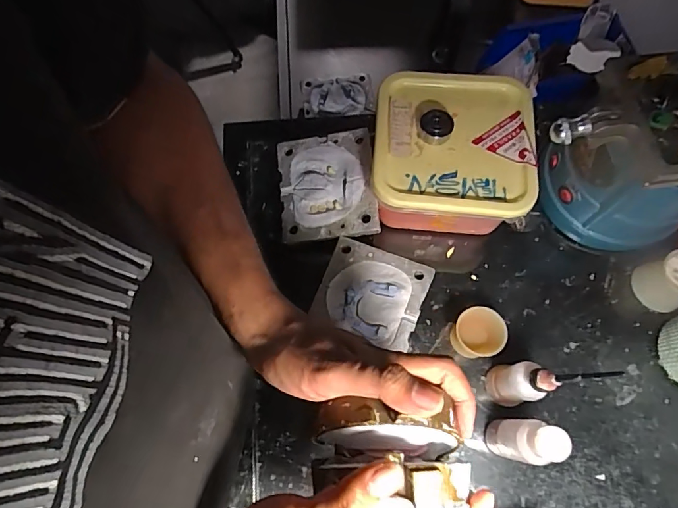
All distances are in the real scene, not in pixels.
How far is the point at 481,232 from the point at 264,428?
1.109 ft

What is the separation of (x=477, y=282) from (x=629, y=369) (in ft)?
0.626

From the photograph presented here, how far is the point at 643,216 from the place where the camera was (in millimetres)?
475

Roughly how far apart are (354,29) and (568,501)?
43.07 inches

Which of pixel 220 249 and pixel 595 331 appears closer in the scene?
pixel 220 249

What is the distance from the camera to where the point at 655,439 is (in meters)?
0.489

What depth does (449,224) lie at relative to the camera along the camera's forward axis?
0.522 metres

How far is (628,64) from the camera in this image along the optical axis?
438 mm

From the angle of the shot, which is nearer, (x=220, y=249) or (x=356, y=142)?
(x=220, y=249)

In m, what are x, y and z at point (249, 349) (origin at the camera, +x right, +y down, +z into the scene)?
(-0.058, 0.062, 0.291)

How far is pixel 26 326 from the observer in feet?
0.541

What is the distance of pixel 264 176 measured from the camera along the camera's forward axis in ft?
1.961

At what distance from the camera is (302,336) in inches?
11.08

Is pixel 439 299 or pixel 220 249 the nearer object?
pixel 220 249

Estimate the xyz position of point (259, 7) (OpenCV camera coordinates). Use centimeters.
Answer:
(-26.5, -82.9, 151.9)

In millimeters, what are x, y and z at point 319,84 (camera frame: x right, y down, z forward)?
(-35, -312, 832)

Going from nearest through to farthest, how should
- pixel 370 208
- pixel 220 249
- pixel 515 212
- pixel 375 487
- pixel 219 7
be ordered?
pixel 375 487 < pixel 220 249 < pixel 515 212 < pixel 370 208 < pixel 219 7

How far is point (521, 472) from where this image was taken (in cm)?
47.7

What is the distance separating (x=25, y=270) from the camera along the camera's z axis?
0.526 feet

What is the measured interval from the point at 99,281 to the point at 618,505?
21.21 inches

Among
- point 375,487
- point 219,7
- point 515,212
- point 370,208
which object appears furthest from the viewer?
point 219,7

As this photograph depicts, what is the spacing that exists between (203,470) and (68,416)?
11.3cm

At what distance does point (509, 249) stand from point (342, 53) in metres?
0.577
